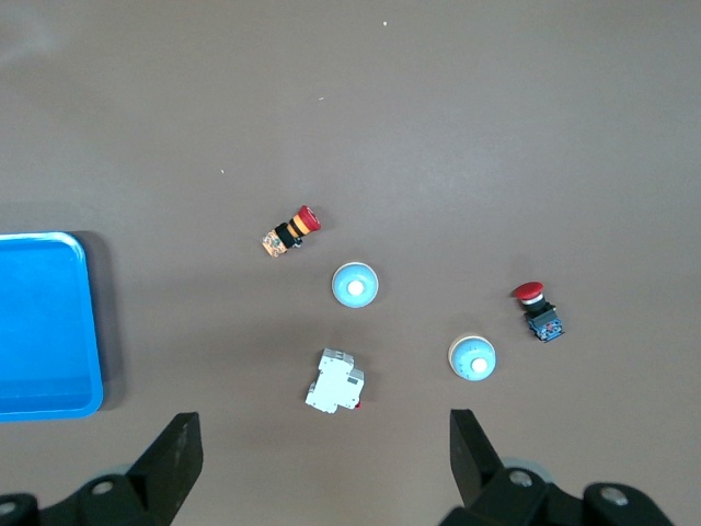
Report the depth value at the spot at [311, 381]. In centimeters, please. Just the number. 61.5
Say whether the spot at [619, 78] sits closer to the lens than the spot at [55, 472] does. yes
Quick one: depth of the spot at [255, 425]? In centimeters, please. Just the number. 62.5
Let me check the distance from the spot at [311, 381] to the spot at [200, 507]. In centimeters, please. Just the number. 26.7
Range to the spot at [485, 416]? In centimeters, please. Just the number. 61.8
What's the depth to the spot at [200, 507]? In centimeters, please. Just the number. 64.3
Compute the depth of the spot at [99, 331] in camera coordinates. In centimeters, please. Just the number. 61.1
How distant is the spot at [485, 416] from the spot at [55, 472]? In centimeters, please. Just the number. 65.5
